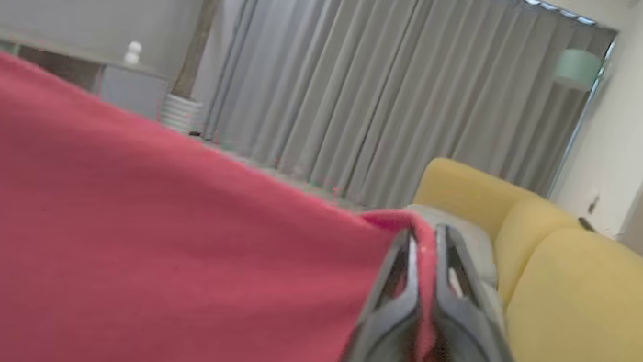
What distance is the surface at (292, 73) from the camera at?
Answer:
The depth is 404.9 cm.
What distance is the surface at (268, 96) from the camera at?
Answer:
The depth is 412.8 cm.
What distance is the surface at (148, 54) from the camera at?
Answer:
The depth is 337.1 cm.
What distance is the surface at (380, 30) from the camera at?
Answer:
The depth is 377.7 cm.
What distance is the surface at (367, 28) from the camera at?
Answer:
The depth is 381.4 cm.
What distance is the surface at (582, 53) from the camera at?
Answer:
The depth is 274.6 cm.
